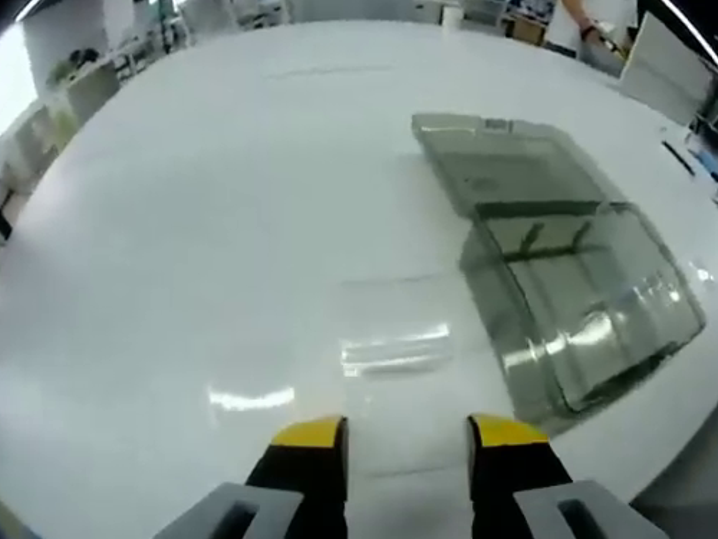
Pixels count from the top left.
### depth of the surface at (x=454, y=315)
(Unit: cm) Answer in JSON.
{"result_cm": 16.8}

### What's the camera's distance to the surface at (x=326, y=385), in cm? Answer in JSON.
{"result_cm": 14.6}

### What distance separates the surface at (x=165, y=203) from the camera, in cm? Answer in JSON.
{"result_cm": 23.0}

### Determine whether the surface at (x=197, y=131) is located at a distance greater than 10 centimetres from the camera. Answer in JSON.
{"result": true}

